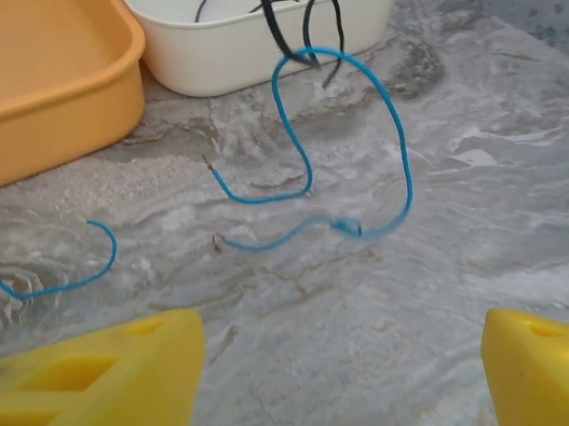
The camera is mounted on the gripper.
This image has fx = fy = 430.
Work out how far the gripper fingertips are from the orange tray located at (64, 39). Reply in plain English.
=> Around 41.7cm, I'd say.
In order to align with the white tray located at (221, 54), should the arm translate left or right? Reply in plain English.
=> Looks like left.
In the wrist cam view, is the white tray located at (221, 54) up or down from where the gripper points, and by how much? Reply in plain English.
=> 1.5cm up.
